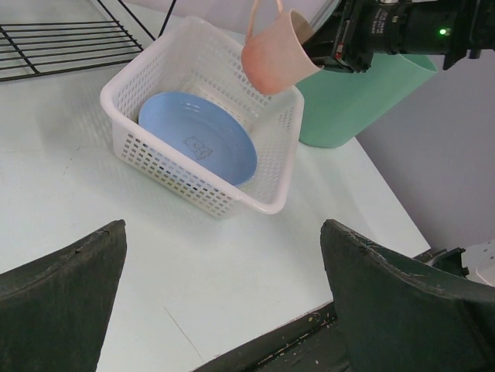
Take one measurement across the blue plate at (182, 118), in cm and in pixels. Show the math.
Physical span ≈ 19.7 cm
Edges: (150, 98), (256, 165)
Apparent span = √((256 − 150)² + (165 − 98)²) = 125 px
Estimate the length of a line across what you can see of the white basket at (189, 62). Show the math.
Physical span ≈ 26.8 cm
Edges: (125, 66), (292, 170)
Apparent span = √((292 − 125)² + (170 − 66)²) = 197 px
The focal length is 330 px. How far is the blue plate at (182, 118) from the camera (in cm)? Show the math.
Depth = focal length × physical span / apparent span = 330 × 19.7 / 125 = 52.0 cm
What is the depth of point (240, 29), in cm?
92.4
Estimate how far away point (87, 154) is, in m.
0.448
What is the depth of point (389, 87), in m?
0.624
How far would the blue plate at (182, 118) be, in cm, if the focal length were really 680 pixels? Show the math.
Depth = focal length × physical span / apparent span = 680 × 19.7 / 125 = 107.2 cm
